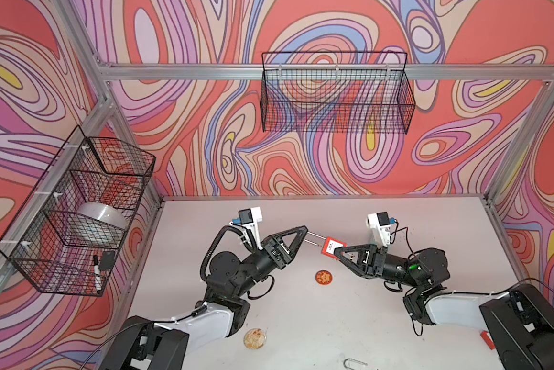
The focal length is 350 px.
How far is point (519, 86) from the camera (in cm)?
99.3
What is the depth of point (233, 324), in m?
0.680
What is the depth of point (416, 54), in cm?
92.7
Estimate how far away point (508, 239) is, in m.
1.190
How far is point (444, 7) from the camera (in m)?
0.846
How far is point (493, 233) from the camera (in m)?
1.152
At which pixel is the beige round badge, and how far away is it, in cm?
(254, 339), 89.8 cm
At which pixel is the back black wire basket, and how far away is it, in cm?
(358, 92), 100.4 cm
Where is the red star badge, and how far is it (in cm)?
(324, 277), 102.3 cm
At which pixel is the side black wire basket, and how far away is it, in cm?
(64, 240), 75.5 cm
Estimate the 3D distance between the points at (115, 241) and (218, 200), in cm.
54.2
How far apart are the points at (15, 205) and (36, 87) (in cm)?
25.5
